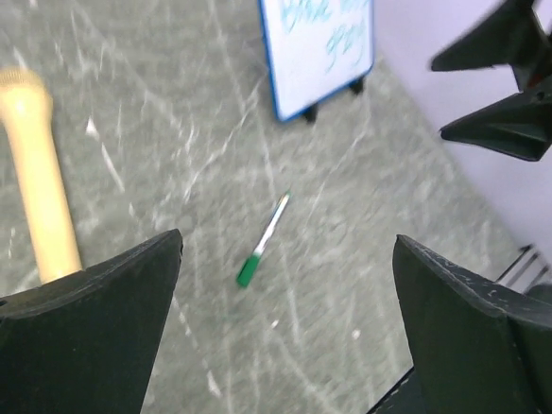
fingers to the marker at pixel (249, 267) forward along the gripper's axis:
12.1 cm
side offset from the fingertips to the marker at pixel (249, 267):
5.4 cm to the left
